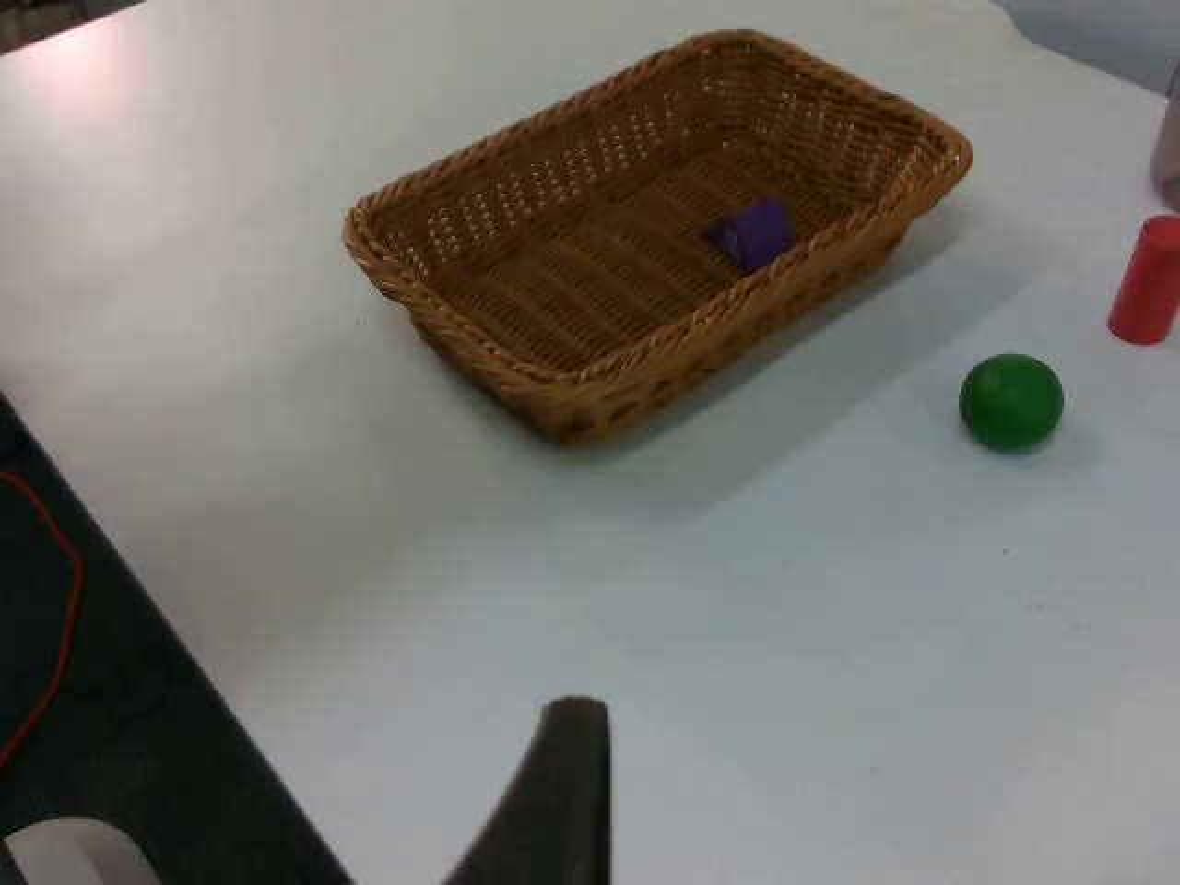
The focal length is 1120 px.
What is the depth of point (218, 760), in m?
1.257
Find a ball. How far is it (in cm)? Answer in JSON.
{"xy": [1009, 397], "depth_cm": 50.5}
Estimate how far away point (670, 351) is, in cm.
50.0
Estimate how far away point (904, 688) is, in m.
0.445
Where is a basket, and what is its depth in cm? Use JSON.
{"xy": [546, 257], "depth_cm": 63.3}
